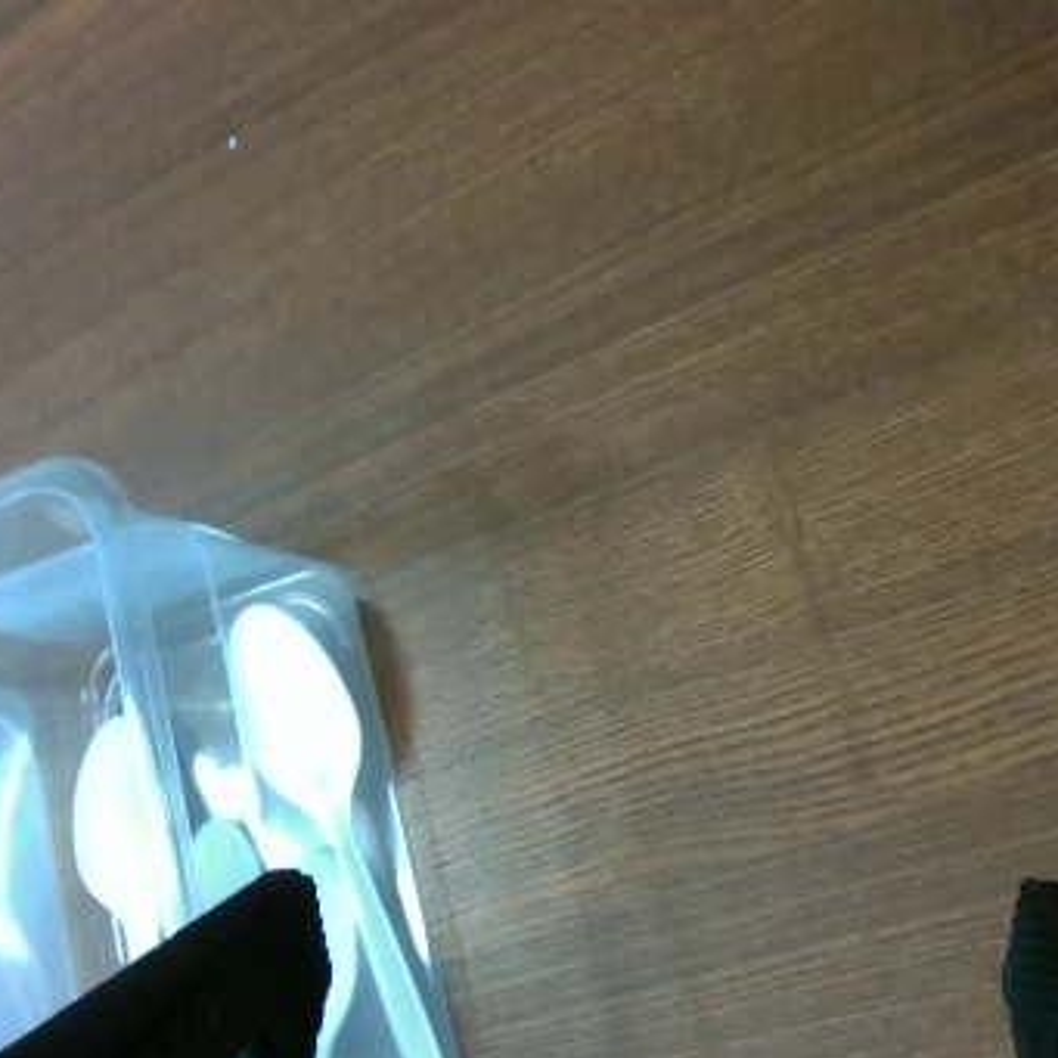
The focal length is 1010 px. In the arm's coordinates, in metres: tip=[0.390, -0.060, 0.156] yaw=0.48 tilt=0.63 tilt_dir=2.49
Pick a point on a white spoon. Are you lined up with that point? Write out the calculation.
White spoon: pixel (290, 696)
Where the gripper would land if lowered vertically: (865, 779)
Gap right in the picture: about -0.166 m
Gap up in the picture: about 0.020 m
Picture right, in the arm's axes = (cos(yaw), sin(yaw)) = (cos(0.48), sin(0.48)) = (0.887, 0.462)
Picture up, in the arm's axes = (-sin(yaw), cos(yaw)) = (-0.462, 0.887)
Move = gap right * picture right + gap up * picture up = -0.166 * (0.887, 0.462) + 0.020 * (-0.462, 0.887) = (-0.156, -0.059) m
New position = tip + move = (0.390, -0.060) + (-0.156, -0.059) = (0.234, -0.119) m
Distance to move = sqrt((-0.156)^2 + (-0.059)^2) = 0.167 m
Lined up (within 0.02 m)? 0.167 >= 0.02, so no
